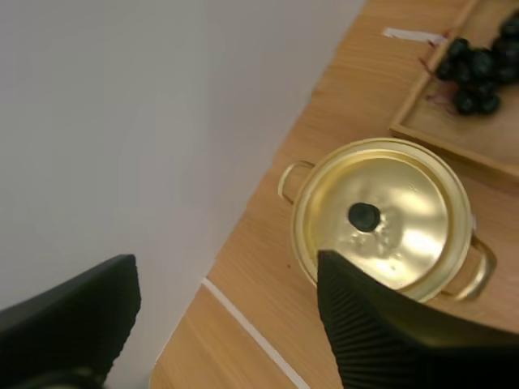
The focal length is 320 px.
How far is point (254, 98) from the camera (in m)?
0.407
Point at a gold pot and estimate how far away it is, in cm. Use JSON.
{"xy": [383, 203], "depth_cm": 30.2}
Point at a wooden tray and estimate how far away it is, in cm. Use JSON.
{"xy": [485, 141], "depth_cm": 32.3}
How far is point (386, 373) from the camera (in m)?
0.066
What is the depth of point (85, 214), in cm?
32.3
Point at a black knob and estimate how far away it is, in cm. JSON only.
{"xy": [362, 215], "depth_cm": 28.5}
